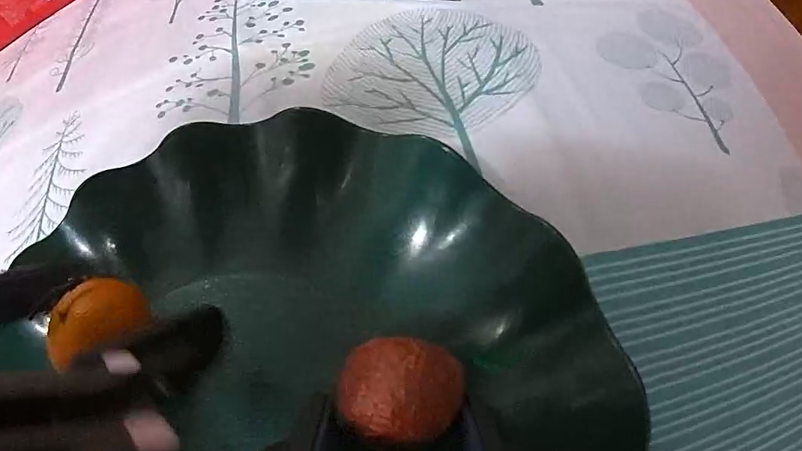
Seen from the wrist camera, is moving the small orange near column 100, row 310 toward the small red tomato near column 399, row 388 a move to the right or to the left? Answer: right
The small orange near column 100, row 310 doesn't move. Which way, right or left, does the green plate near column 328, row 233 need to travel in the image to reach it? Answer: left
In this gripper camera view, is the small red tomato near column 399, row 388 too wide to fit between fingers that open to 70mm? Answer: no
To head to the small red tomato near column 399, row 388, should the green plate near column 328, row 233 move down or up in the image? Answer: down
Direction in the image for moving the small red tomato near column 399, row 388 to the small orange near column 100, row 310? Answer up or down. Answer: up
